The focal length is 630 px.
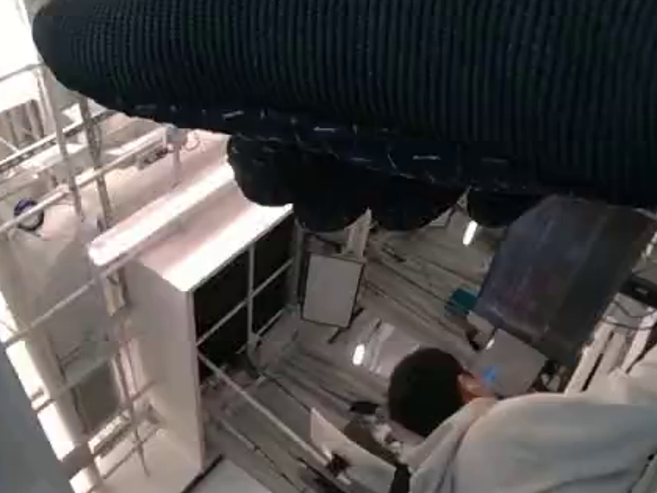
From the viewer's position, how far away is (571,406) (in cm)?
99.6

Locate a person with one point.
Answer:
(567, 465)

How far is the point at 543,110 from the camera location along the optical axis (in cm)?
6.1

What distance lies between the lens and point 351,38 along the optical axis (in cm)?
6.7

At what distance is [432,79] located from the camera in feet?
0.213

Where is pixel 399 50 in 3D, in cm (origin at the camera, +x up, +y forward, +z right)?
(2.0, 6.5, 0.7)

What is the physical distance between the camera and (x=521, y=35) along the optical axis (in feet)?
0.197

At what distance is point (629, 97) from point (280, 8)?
37mm

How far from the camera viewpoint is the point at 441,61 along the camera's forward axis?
0.064 m

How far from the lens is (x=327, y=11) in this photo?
6.7 centimetres

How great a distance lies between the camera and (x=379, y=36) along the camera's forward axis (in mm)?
65

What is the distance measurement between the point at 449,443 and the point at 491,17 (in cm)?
111.5

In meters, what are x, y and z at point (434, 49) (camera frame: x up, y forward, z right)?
(0.019, 0.064, 0.010)
